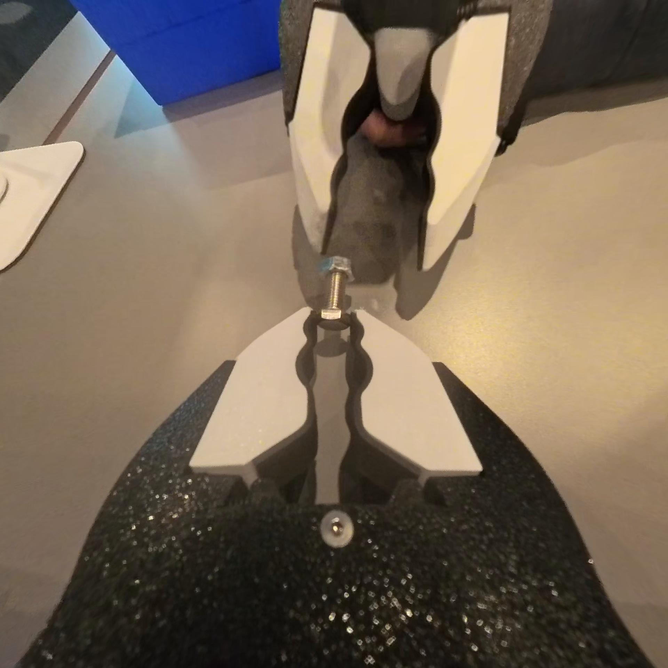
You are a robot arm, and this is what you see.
So how far is the spot at pixel (488, 305) from the spot at pixel (645, 592)? In mm, please.
Answer: About 121 mm
So how far is the spot at pixel (378, 195) from the spot at pixel (556, 370)? In mm, please.
Answer: About 148 mm
So how far is the spot at pixel (72, 542) from the spot at pixel (542, 366)? In mm, please.
Answer: About 254 mm
Find the depth of the spot at pixel (645, 592). In mm, please.
Answer: About 99 mm
